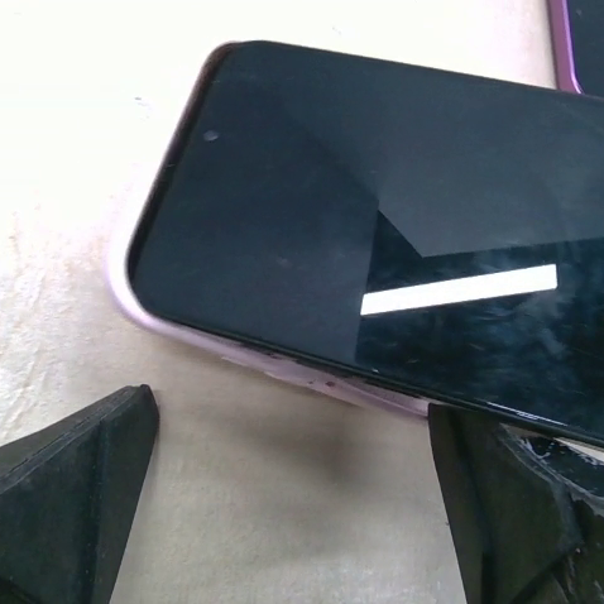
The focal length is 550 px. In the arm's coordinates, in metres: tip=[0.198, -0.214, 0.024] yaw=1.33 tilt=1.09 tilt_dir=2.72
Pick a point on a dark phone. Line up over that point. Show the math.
Dark phone: pixel (474, 238)
Where the gripper would land: (291, 397)
Error right in the image ≈ 0.018 m
Error up in the image ≈ 0.027 m
Image right, in the arm's axes = (cos(yaw), sin(yaw)) = (cos(1.33), sin(1.33)) = (0.238, 0.971)
Image up, in the arm's axes = (-sin(yaw), cos(yaw)) = (-0.971, 0.238)
Move = error right × image right + error up × image up = 0.018 × (0.238, 0.971) + 0.027 × (-0.971, 0.238) = (-0.022, 0.024) m
New position = tip + move = (0.198, -0.214) + (-0.022, 0.024) = (0.176, -0.190) m
Length of the move = √((-0.022)² + 0.024²) = 0.033 m
Lined up to begin with (within 0.02 m)? 0.033 ≥ 0.02, so no
